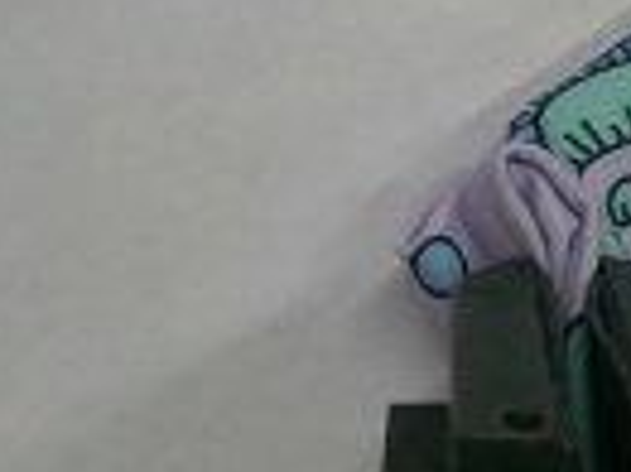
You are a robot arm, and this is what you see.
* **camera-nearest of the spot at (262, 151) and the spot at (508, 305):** The spot at (508, 305)
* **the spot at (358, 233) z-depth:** 116 millimeters
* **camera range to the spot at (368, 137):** 122 millimeters
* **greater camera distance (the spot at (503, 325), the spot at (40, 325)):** The spot at (40, 325)
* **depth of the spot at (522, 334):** 87 millimeters
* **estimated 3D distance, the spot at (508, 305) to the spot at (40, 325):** 48 millimeters
